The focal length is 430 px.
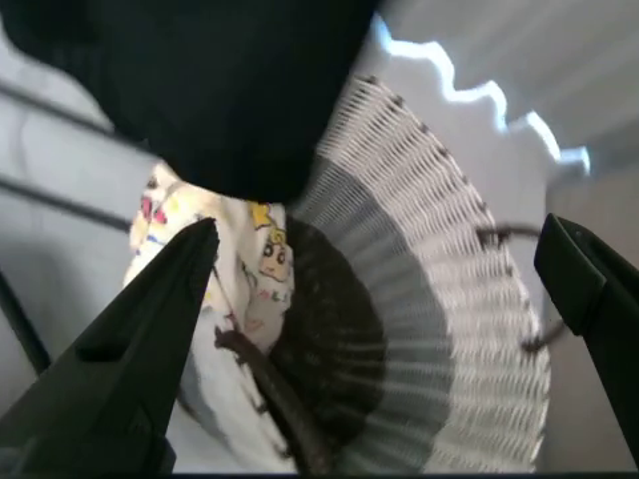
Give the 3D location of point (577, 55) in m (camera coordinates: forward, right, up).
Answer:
(0.898, 0.562, 0.403)

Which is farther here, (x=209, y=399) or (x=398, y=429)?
(x=398, y=429)

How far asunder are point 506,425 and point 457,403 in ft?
0.272

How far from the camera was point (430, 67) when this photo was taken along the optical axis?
1055 mm

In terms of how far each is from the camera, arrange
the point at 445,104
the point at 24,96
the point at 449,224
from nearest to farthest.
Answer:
the point at 449,224 → the point at 24,96 → the point at 445,104

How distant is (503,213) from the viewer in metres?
1.091

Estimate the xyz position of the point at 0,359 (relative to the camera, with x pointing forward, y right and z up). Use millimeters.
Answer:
(418, -298, -113)

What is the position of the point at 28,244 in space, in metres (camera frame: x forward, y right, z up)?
(0.670, -0.436, -0.007)

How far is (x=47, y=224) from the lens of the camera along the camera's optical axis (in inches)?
26.88

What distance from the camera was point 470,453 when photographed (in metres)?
0.462

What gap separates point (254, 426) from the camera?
310 mm

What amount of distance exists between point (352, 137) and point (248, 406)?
321 mm

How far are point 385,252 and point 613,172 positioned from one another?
0.815 m

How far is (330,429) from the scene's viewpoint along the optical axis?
64.5 centimetres

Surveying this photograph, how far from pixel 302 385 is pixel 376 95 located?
466mm

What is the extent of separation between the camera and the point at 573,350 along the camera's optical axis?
3.184 feet

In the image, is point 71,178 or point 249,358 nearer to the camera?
point 249,358

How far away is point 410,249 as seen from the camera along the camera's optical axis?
21.99 inches

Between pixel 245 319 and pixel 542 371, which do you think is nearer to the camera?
pixel 245 319

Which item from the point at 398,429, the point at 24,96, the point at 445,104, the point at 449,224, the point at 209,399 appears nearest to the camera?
the point at 209,399

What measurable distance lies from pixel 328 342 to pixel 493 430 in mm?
308

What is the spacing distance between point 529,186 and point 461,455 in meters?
0.886

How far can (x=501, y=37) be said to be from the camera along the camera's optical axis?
0.924 m
